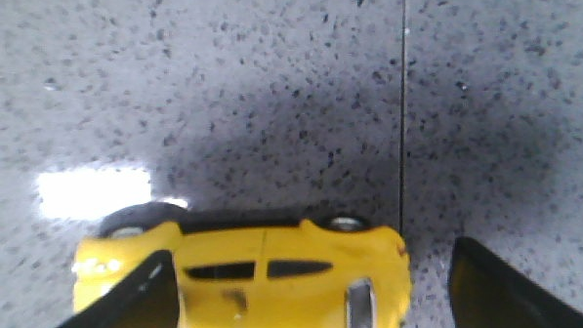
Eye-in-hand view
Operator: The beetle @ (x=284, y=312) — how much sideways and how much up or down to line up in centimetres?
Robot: left 0.9 cm, down 0.8 cm
